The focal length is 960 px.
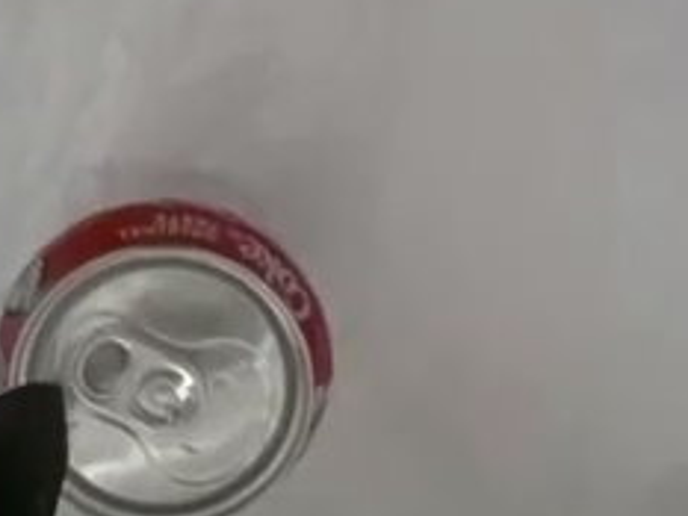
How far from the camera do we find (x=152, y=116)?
27.3 centimetres

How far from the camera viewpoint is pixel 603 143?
295mm

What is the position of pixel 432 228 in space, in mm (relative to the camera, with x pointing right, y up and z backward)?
(26, 9, -290)

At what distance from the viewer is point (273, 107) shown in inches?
10.96

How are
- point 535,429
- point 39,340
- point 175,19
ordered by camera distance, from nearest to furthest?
point 39,340 → point 175,19 → point 535,429

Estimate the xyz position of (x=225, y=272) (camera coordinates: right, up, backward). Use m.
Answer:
(-0.020, -0.002, -0.158)

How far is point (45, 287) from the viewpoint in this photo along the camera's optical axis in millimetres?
155

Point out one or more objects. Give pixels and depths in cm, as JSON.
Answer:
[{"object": "red can", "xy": [160, 361], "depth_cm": 15.6}]

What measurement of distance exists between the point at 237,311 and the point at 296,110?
131mm

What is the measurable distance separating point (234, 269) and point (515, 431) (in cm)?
17.0

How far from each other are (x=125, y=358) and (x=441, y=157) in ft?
0.507

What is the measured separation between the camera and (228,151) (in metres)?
0.278

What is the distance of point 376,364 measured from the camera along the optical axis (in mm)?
293

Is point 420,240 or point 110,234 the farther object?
point 420,240

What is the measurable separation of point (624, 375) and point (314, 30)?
5.69 inches

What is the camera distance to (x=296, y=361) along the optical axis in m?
0.161

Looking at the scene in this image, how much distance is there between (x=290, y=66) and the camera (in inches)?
10.92

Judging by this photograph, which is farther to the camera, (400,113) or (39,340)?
(400,113)
